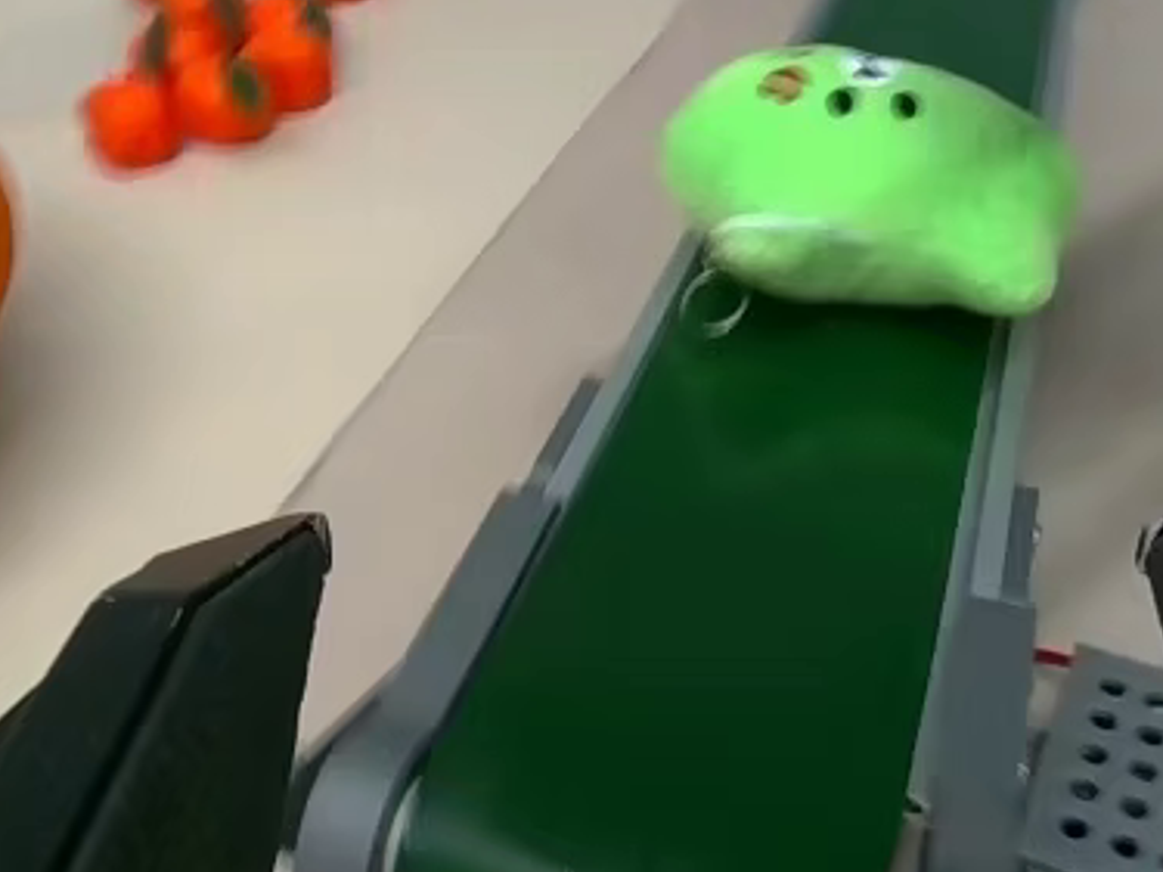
Q: To protect a centred gripper from the toy, on which side should a bumper pad go, left or right?
A: right
Q: Starting from the middle of the photo, should the arm slide right or left to touch the toy?
A: right
